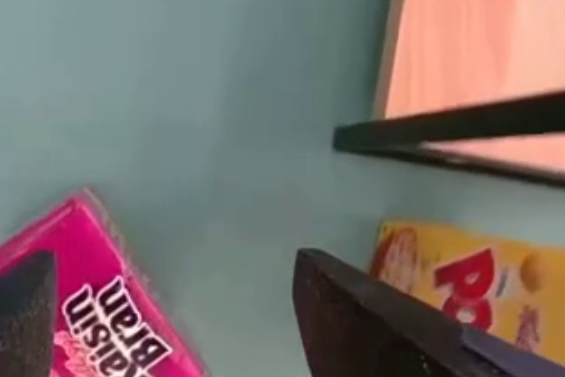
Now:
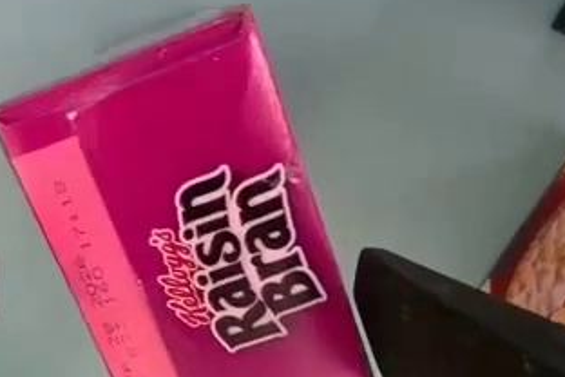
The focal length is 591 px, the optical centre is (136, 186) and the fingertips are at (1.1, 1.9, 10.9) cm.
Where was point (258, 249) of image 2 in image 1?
[120, 330]
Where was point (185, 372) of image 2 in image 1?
out of view
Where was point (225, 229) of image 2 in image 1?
[97, 322]
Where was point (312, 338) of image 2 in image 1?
out of view
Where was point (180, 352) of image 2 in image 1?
out of view
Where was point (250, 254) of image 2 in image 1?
[116, 334]
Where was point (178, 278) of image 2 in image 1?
[77, 361]
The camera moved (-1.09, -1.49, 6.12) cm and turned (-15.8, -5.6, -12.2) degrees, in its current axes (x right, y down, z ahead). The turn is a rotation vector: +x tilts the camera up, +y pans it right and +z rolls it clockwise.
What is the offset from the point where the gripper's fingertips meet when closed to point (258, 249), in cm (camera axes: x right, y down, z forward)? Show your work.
Match in image 1: (120, 330)
Lens distortion: small
With the camera's turn undone = (120, 330) rotated by (15.8, 5.6, 12.2) degrees = (165, 165)
Parallax in x = 165 - 258 = -93 px
Pixels from centre = 165 - 136 = 29 px
Depth = (focal length * move right - pixels from centre * move ahead) / parallax = (591 * (-1.09) - 29 * 6.12) / (-93) = (-644.19 - 177.48) / (-93) = -821.67 / (-93) = 8.8 cm
Right of the camera = (x - centre x) * depth / focal length = (258 - 136) * 8.8 / 591 = 1.8 cm
Down from the camera = (y - centre y) * depth / focal length = (249 - 186) * 8.8 / 591 = 0.9 cm
From the fingertips = (right, down, depth) - fingertips = (1.8, 0.9, 8.8) - (1.1, 1.9, 10.9) = (0.7, -1.0, -2.1) cm
Between the fingers? maybe
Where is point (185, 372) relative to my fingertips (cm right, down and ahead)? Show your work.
Match in image 1: out of view, so can't triangulate
Depth by eye: about 9.8 cm
Right of the camera = (x - centre x) * depth / focal length = (185 - 136) * 9.8 / 591 = 0.8 cm
Down from the camera = (y - centre y) * depth / focal length = (372 - 186) * 9.8 / 591 = 3.1 cm
From the fingertips = (right, down, depth) - fingertips = (0.8, 3.1, 9.8) - (1.1, 1.9, 10.9) = (-0.3, 1.2, -1.1) cm
Between the fingers? yes
